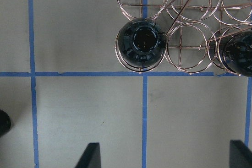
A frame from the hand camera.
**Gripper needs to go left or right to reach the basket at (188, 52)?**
Right.

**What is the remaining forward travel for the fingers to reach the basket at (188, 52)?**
About 319 mm.

